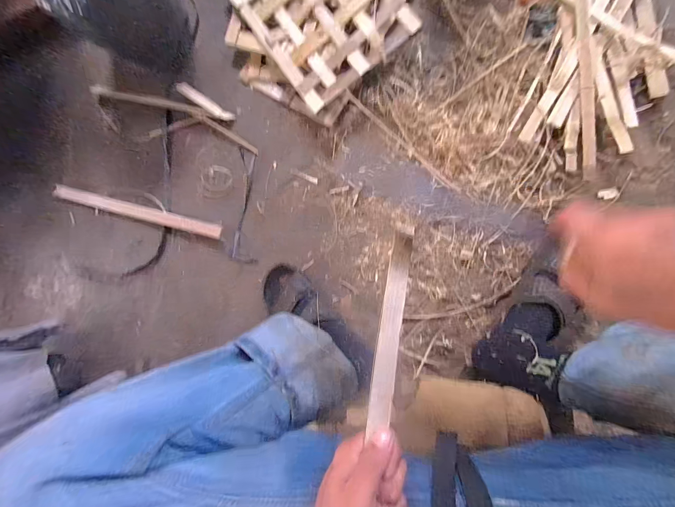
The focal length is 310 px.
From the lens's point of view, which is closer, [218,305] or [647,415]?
[647,415]

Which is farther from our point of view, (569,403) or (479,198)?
(479,198)

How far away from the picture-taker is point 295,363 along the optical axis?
0.41m

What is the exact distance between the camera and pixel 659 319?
203mm

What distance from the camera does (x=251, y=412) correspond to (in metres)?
0.34

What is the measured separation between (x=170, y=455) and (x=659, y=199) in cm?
75.7

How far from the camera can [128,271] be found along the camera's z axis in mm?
673

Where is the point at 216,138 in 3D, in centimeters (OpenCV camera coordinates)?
(-24.1, -22.9, 61.2)

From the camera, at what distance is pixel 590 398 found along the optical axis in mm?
357

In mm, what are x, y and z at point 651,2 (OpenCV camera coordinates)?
(503, -402, 491)

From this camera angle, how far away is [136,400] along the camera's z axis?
0.968 ft

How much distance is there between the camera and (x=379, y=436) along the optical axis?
257 millimetres

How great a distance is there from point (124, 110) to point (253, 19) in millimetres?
327

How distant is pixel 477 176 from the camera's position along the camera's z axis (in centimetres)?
54.2

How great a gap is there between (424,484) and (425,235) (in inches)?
14.69

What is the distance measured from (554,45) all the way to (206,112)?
62.6 centimetres

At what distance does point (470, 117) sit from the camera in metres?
0.54

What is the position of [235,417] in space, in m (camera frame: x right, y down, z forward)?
(-0.108, 0.174, 0.325)

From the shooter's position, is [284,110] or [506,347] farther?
[284,110]

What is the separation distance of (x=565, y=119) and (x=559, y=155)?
55 mm

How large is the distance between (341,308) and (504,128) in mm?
430

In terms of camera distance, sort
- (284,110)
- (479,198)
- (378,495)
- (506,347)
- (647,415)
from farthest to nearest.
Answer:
(284,110) > (479,198) > (506,347) > (647,415) > (378,495)

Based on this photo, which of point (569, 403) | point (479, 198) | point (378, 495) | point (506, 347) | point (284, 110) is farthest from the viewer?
point (284, 110)
